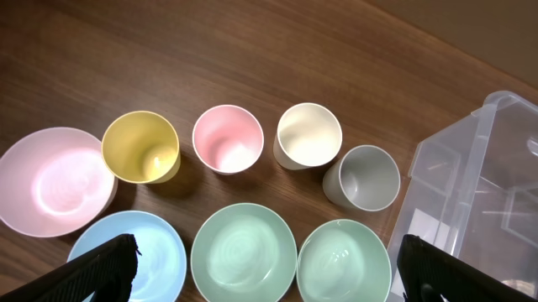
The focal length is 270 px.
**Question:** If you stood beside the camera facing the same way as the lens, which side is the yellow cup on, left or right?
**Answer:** Left

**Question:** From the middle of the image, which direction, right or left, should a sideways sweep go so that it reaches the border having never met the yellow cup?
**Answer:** Right

